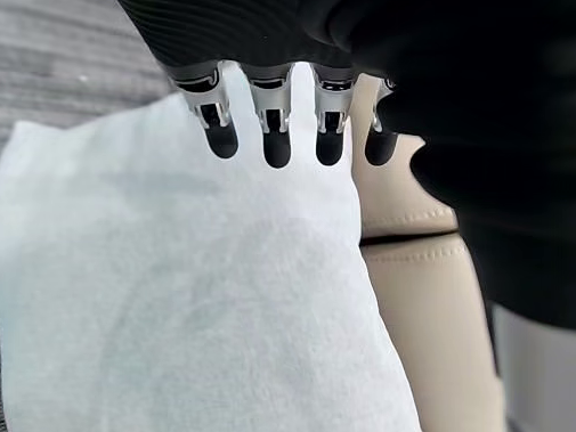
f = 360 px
Along the camera's viewing axis, pixel [171, 260] is 0.293 m out.
The distance of pixel [516, 409] from pixel [171, 260] is about 0.264 m.
Pixel [187, 239] sits 0.294 m from the camera.
From where the picture was taken, pixel [516, 409] is about 0.067 m away.
Going straight from pixel [39, 272] to pixel [33, 352] covers 0.064 m.
